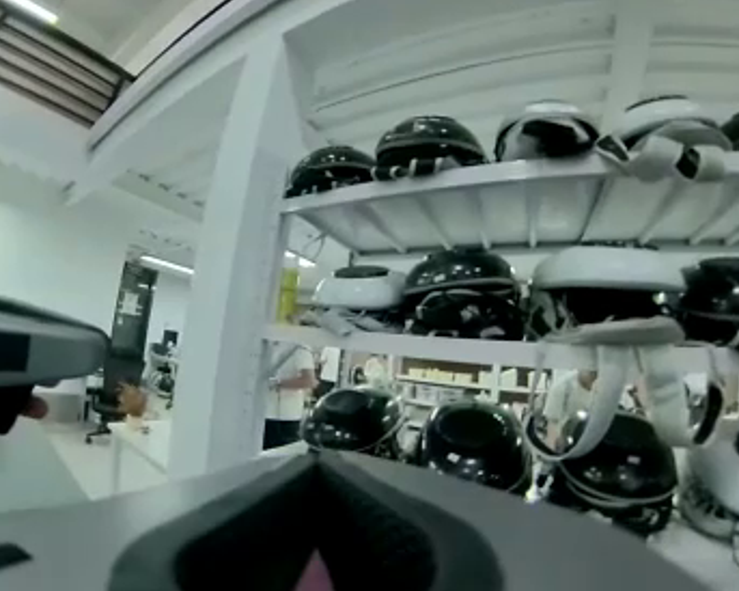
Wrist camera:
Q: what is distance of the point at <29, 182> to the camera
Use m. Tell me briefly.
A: Looks like 2.44m.
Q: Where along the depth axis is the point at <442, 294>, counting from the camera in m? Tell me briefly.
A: Approximately 0.73m.
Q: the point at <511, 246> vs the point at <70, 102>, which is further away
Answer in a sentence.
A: It would be the point at <70, 102>.
